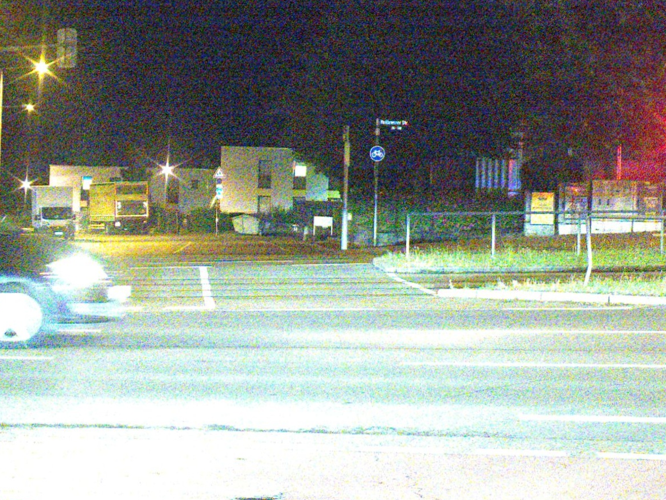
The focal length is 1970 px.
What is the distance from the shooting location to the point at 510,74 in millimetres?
57946

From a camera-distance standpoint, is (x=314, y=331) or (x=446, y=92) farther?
(x=446, y=92)

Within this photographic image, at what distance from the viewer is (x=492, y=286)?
2893 cm

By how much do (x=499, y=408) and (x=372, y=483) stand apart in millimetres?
3620

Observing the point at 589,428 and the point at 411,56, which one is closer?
the point at 589,428

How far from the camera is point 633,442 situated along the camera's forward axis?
12528 mm

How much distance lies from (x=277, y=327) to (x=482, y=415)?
7.21 metres

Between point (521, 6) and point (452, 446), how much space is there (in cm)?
4811

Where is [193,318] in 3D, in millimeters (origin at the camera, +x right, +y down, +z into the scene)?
(-1586, 776, 22349)

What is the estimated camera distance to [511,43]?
173 feet

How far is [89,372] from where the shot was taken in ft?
53.0

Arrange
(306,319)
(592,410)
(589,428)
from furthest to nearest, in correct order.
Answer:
(306,319) → (592,410) → (589,428)

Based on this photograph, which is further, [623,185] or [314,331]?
[623,185]

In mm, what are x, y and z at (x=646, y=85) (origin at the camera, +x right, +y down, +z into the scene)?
(8201, -4263, 51339)

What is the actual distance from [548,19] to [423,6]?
384 cm

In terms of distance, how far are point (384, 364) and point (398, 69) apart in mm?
41806

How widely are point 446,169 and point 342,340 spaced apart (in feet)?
174

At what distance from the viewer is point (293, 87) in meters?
79.6

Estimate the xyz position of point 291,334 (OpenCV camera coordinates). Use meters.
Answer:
(-0.42, 0.86, 20.07)

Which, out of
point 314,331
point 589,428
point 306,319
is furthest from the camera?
point 306,319

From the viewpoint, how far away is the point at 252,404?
14204 millimetres

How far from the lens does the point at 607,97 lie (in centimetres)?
5234

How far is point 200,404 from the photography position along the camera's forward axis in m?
14.2
